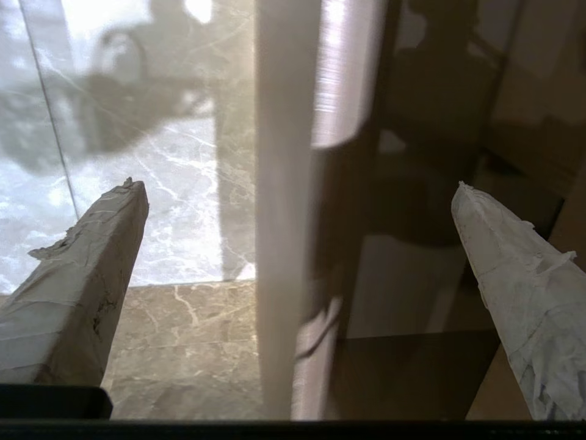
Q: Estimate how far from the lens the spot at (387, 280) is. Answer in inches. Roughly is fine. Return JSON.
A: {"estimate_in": 17}
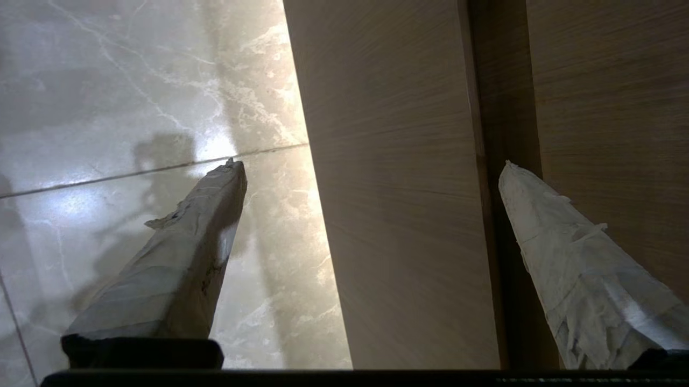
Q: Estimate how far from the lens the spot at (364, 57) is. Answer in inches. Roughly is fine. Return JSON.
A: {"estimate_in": 8}
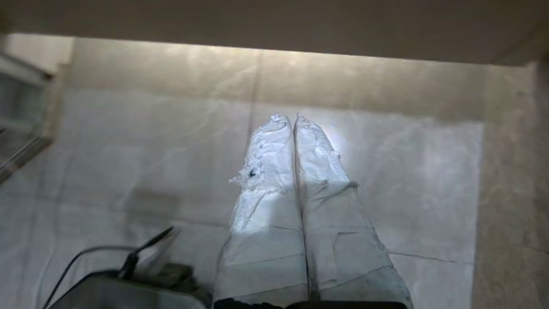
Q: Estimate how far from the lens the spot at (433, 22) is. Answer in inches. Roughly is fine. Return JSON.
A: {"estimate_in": 22}
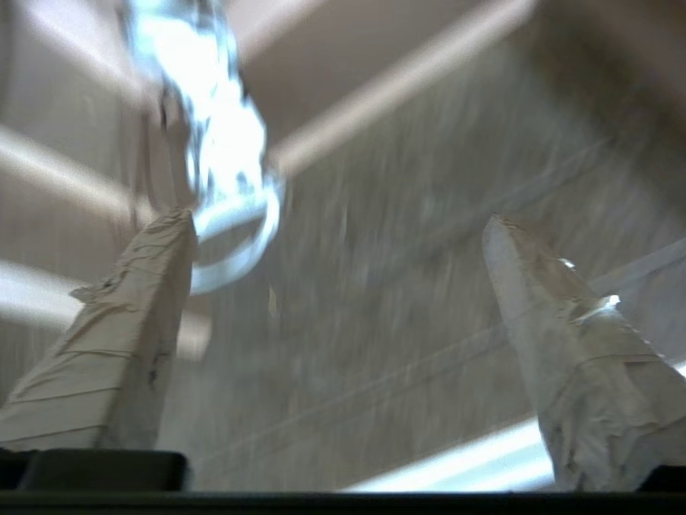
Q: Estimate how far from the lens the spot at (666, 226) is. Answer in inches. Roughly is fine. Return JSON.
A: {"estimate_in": 12}
